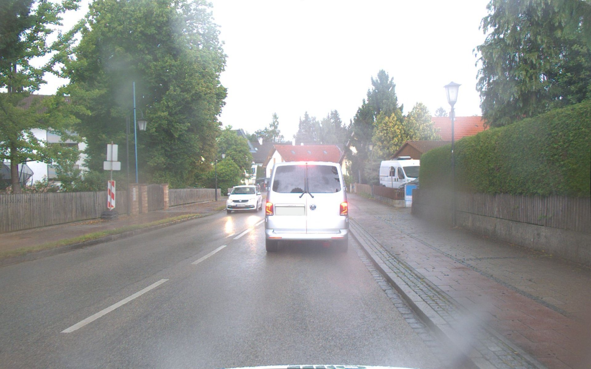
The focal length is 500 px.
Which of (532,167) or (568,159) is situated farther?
(532,167)

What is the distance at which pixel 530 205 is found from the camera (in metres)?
10.1

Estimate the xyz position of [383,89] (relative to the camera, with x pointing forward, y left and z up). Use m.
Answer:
(46.20, -7.75, 8.15)

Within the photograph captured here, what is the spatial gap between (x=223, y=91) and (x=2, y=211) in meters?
27.6

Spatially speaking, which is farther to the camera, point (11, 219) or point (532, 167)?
point (11, 219)

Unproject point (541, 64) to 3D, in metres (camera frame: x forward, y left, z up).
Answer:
(14.78, -7.17, 3.32)

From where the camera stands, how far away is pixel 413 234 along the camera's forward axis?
532 inches

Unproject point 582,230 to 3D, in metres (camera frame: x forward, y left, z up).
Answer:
(8.26, -4.69, -0.77)

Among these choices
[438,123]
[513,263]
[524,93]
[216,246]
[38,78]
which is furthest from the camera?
[438,123]

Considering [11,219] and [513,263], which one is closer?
[513,263]

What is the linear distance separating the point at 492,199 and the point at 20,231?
1284 centimetres

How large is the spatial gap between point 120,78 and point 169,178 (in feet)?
21.0

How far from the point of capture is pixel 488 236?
12273 mm

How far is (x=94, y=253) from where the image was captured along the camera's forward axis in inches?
436

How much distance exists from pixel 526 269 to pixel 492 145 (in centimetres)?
484

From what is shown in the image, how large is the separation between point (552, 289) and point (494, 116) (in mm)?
10149

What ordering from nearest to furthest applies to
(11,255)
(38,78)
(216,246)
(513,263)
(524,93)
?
(513,263)
(11,255)
(216,246)
(524,93)
(38,78)

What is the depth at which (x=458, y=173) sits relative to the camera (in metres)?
14.9

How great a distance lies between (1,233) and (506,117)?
14.7 metres

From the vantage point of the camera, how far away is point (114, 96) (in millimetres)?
27940

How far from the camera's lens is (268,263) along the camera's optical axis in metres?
9.97

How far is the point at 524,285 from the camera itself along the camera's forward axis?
21.9 ft

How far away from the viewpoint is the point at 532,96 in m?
14.9
